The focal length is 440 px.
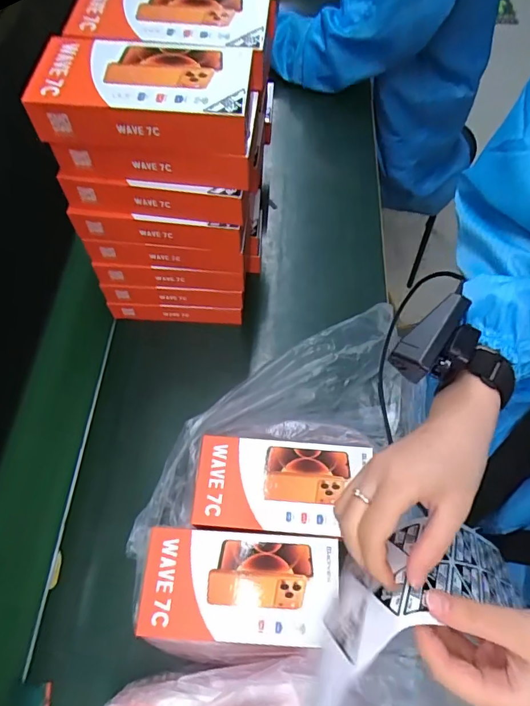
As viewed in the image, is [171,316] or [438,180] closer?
[171,316]

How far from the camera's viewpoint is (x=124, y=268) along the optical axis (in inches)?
21.36

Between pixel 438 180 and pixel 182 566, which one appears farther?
pixel 438 180

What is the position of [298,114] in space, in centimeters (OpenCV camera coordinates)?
(6.4, -45.4, 84.9)

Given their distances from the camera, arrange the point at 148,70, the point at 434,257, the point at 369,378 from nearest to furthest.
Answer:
the point at 148,70
the point at 369,378
the point at 434,257

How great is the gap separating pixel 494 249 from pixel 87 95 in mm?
361

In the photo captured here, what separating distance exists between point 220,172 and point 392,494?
31.9 cm

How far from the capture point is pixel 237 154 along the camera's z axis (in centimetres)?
40.0

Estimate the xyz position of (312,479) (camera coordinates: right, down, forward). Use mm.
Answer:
(48, 130, 455)

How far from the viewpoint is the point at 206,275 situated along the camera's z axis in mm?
543

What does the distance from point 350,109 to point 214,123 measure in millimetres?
672

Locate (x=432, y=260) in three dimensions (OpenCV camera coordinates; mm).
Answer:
(549, -304, 1458)

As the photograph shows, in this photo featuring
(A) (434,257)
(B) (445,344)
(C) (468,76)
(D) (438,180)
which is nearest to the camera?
(B) (445,344)

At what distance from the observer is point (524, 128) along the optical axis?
327 mm

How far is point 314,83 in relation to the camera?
927 mm

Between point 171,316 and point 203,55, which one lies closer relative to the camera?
point 203,55

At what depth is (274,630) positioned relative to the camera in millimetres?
393

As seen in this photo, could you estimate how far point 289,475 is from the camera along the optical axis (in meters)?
0.458

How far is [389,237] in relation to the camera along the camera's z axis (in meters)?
1.641

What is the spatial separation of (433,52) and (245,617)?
0.967m

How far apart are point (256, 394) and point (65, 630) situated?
0.307 m

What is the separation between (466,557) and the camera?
1.127ft

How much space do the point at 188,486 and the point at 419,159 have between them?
0.948 meters
